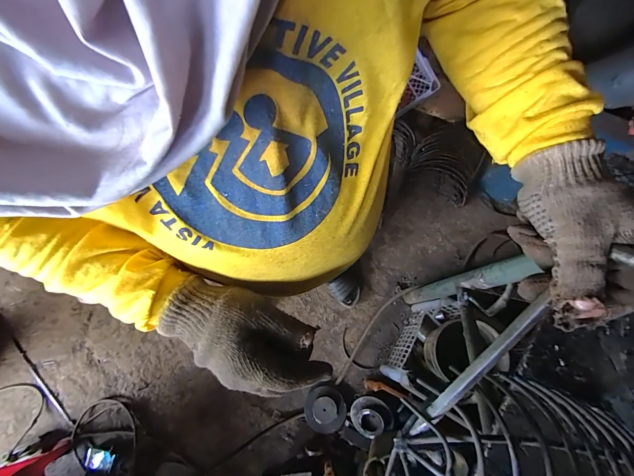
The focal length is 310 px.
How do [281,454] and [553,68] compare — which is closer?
[553,68]

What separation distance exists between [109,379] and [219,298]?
116.8 cm

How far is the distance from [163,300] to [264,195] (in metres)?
0.139

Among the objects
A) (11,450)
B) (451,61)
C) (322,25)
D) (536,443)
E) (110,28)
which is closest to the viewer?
(110,28)

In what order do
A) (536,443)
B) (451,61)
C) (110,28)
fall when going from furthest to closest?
(451,61)
(536,443)
(110,28)

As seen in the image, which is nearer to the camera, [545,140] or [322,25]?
[322,25]

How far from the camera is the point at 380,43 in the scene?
0.599 ft

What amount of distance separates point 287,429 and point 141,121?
117.6 cm

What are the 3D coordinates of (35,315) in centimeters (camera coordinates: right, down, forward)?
(-109.1, 29.9, 116.2)

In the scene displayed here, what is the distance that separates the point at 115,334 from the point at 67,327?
0.653 feet

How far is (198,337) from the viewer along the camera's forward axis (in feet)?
0.890

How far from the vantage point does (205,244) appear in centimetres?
24.8

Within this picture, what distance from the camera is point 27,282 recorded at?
1.247 m

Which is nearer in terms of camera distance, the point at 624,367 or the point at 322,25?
the point at 322,25

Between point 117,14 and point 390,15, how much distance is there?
129 millimetres

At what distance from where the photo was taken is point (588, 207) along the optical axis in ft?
0.757

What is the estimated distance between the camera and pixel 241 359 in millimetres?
260

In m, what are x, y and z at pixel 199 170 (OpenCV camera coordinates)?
(-0.081, -0.046, 0.212)

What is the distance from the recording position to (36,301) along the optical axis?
1171mm

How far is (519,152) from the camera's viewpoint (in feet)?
0.931

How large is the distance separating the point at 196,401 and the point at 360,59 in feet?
4.016

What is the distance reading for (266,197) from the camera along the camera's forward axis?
9.08 inches

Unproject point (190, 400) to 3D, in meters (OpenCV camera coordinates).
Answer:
(-0.456, 0.583, 1.091)
